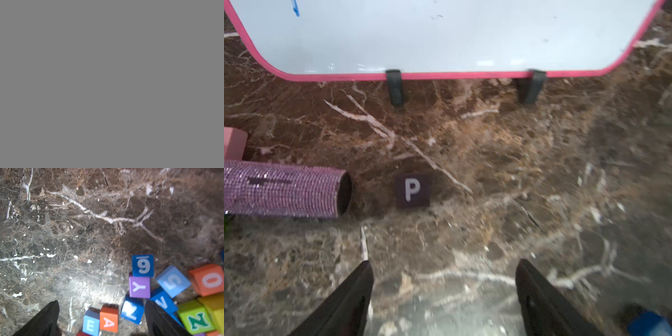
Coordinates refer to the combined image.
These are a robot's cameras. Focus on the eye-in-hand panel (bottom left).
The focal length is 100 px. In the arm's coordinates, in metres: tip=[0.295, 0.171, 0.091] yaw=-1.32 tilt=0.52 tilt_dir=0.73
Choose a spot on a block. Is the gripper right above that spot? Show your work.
Block: pixel (109, 320)
Spot straight below the gripper: (113, 280)
Error right in the picture ≈ -0.003 m
Error up in the picture ≈ -0.058 m
Picture right, in the arm's axes = (cos(yaw), sin(yaw)) = (cos(-1.32), sin(-1.32)) = (0.248, -0.969)
Picture up, in the arm's axes = (-sin(yaw), cos(yaw)) = (0.969, 0.248)
Move = error right * picture right + error up * picture up = -0.003 * (0.248, -0.969) + (-0.058) * (0.969, 0.248) = (-0.057, -0.011) m
Goal = tip + move = (0.295, 0.171) + (-0.057, -0.011) = (0.238, 0.160) m
Distance to move = sqrt((-0.057)^2 + (-0.011)^2) = 0.058 m
Lined up (within 0.02 m)? 0.058 >= 0.02, so no
